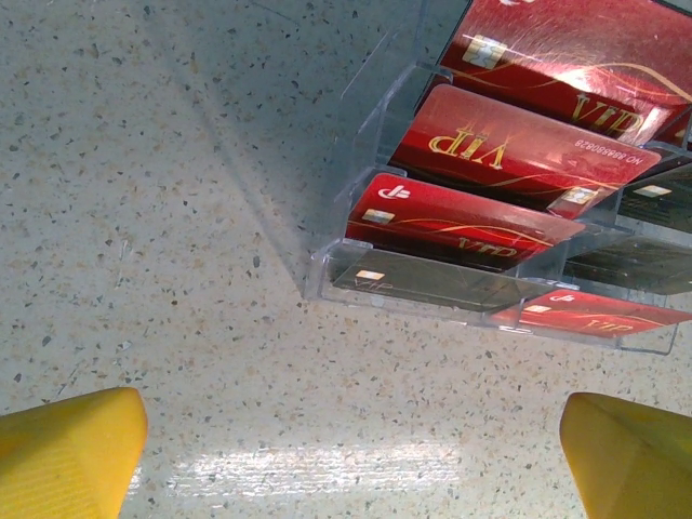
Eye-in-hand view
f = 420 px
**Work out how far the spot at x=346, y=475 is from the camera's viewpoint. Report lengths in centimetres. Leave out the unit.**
21.7

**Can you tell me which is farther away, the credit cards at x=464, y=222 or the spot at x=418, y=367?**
spot at x=418, y=367

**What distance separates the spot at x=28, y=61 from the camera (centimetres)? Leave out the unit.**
17.3

